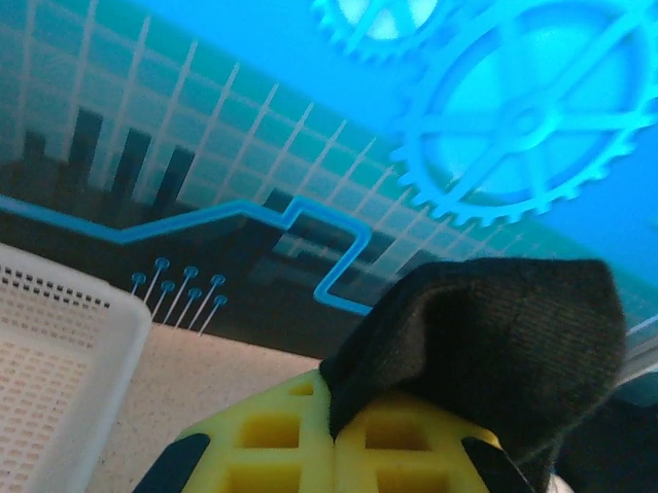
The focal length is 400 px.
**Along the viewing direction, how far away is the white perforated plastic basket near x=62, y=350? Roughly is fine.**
From the lens, the white perforated plastic basket near x=62, y=350 is about 19 inches away.

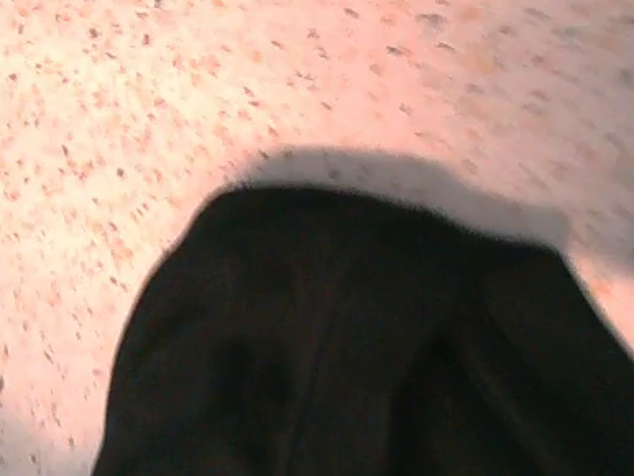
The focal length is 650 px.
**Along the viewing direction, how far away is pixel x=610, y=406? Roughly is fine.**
From the lens, pixel x=610, y=406 is about 5 inches away.

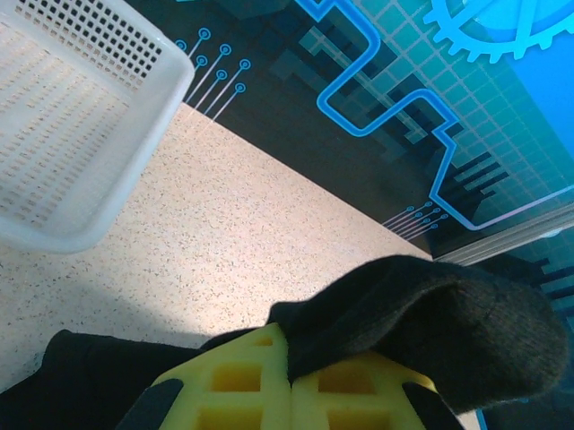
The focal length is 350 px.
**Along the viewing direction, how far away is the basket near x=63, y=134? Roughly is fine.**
From the lens, the basket near x=63, y=134 is about 16 inches away.

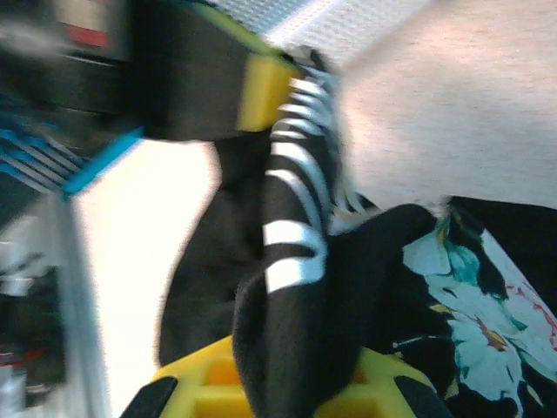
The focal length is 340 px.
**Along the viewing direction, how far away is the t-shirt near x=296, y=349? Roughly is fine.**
From the lens, the t-shirt near x=296, y=349 is about 3 inches away.

